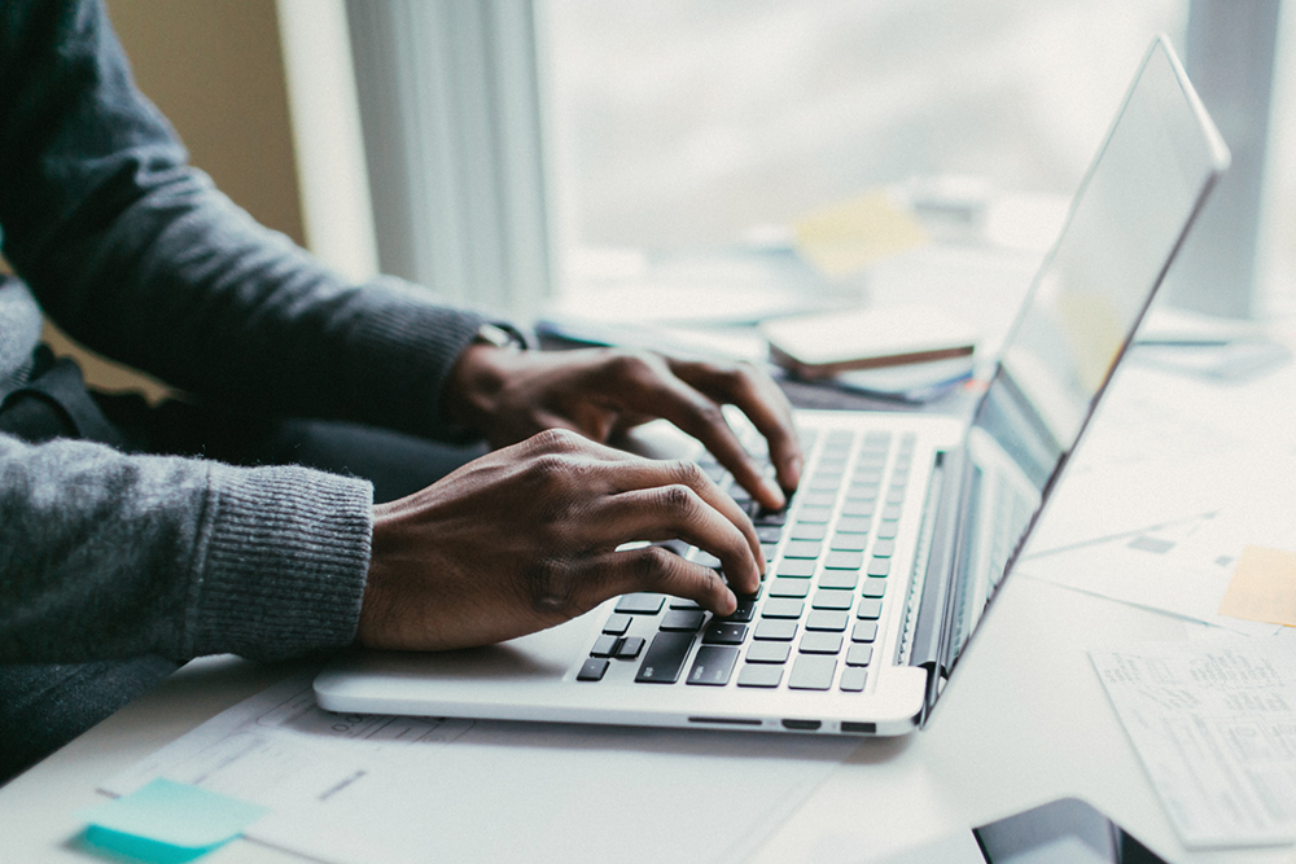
Operator: From pixel (911,688), how far is the laptop keyboard at (795,586) (millimeters)?
Robot: 79
Operator: Report the depth value at the sticky note at (857,233). I need it in millimeters.
Robot: 983
Operator: what is distance of the laptop screen at (1081,323) to the camera
I need it in millimeters.
Robot: 575
Operator: Need depth of the sweater cuff at (279,561) from the camera. I need it in millimeters.
Robot: 487
Operator: Relative to the laptop keyboard at (795,586), how far back does pixel (1094,53) sit (millimeters)?
Robot: 488
Operator: Out of pixel (153,206) and pixel (911,688), which one is the farther away?
Robot: pixel (153,206)
Operator: Estimate the camera's range to pixel (1265,558). I need it in millimeters.
Robot: 570
